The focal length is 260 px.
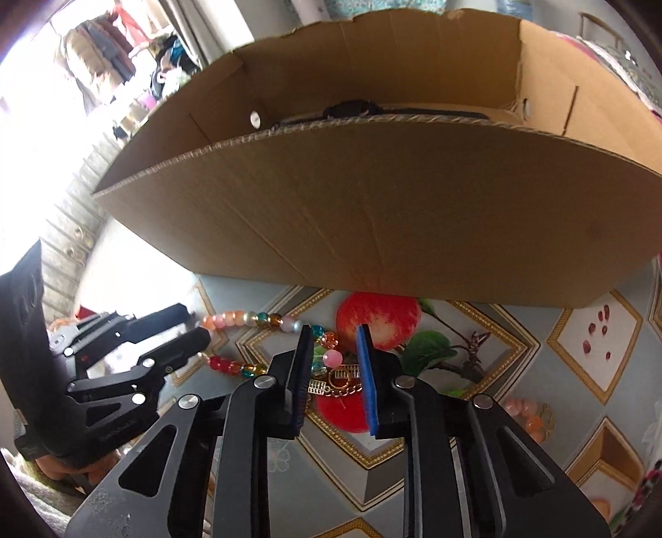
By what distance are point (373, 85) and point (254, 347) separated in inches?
9.38

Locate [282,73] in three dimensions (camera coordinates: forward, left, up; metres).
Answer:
(0.187, 0.054, 0.193)

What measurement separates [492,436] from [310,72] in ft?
0.915

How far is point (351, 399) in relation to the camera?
10.5 centimetres

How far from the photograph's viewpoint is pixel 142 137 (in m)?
0.117

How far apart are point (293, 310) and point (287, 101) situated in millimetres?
216

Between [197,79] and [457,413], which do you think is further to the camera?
[197,79]

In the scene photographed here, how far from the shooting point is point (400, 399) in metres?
0.074

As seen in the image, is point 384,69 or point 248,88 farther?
point 248,88

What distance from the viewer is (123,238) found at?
22.4cm

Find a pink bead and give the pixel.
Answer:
(333, 358)

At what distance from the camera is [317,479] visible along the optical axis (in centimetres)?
8.7

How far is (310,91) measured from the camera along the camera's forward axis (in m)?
0.205

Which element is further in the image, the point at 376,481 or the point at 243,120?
the point at 243,120

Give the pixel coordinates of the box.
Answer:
[372,215]

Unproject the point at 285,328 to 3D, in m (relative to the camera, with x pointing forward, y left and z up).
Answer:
(0.130, 0.028, -0.029)

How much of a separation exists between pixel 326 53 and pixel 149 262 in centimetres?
24.6

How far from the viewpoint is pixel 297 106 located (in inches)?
8.74

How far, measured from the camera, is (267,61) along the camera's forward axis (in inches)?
6.85
